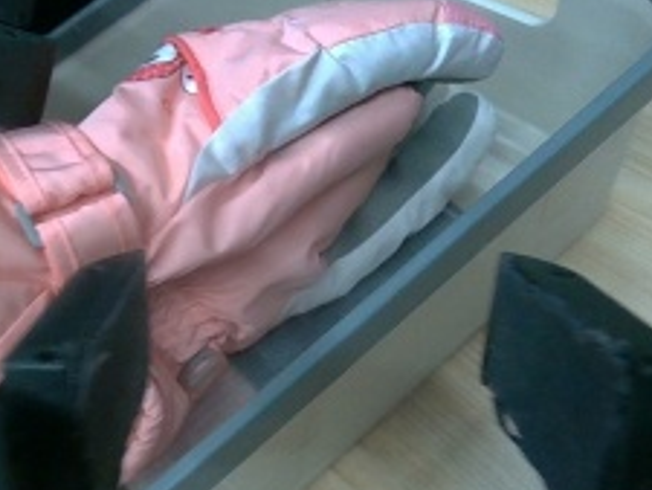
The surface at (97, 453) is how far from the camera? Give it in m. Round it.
The surface at (97, 453) lies at roughly 0.07m from the camera.
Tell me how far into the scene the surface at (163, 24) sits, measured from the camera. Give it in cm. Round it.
The range from the camera to the surface at (163, 24) is 28cm.
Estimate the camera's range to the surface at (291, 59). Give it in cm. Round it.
The distance from the camera to the surface at (291, 59) is 17cm.
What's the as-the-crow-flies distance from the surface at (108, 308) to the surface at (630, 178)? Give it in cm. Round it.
The surface at (108, 308) and the surface at (630, 178) are 24cm apart.
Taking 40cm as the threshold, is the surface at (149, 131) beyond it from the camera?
No
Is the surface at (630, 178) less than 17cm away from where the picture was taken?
No
